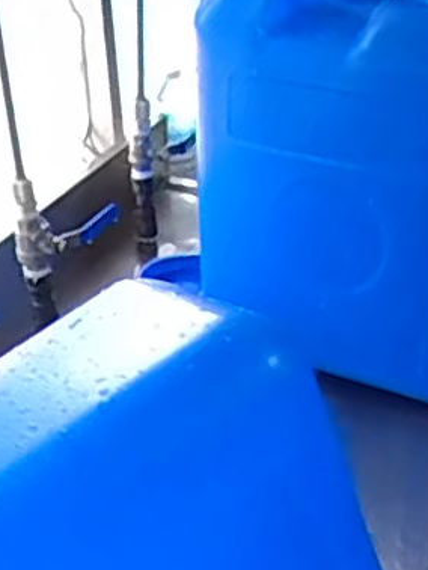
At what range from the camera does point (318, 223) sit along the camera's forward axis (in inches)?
33.61

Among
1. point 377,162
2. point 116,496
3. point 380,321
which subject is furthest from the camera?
point 380,321

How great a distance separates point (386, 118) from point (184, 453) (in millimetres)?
463

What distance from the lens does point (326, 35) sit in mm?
825

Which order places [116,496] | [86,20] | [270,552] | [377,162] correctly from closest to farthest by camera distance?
1. [116,496]
2. [270,552]
3. [377,162]
4. [86,20]

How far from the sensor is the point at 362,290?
89.0 cm

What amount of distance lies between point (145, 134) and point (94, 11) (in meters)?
0.21

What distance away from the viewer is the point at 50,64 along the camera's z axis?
1300 millimetres

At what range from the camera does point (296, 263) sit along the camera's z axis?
2.902 ft

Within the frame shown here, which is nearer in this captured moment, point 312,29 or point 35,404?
point 35,404

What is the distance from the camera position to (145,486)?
40.2cm

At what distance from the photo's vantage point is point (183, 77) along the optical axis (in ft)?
4.30

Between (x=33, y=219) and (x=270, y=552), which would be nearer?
(x=270, y=552)

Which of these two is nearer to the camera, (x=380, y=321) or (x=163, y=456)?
(x=163, y=456)

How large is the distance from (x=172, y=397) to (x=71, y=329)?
89 millimetres

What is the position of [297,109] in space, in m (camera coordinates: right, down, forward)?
(0.076, -0.158, 0.809)

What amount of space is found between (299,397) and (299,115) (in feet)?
1.45

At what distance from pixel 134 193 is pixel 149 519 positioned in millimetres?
813

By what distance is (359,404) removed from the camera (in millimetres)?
904

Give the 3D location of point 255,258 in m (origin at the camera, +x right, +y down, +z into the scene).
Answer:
(0.043, -0.026, 0.906)

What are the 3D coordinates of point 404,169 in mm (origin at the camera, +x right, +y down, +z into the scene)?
(173, -104, 802)

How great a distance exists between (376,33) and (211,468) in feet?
1.61

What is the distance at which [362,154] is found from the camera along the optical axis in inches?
31.43
